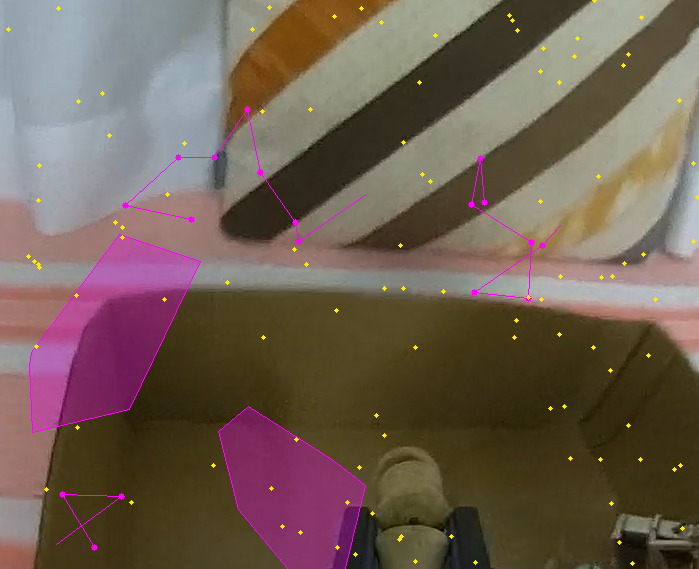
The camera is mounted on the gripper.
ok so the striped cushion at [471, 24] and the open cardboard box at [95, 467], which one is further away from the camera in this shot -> The striped cushion
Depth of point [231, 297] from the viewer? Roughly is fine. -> About 26 cm
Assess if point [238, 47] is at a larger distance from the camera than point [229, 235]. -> No
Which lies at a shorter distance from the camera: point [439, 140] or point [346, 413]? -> Point [346, 413]
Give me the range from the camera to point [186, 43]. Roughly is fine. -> About 41 cm
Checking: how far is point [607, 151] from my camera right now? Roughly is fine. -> About 42 cm
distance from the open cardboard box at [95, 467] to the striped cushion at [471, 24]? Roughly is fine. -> About 33 cm
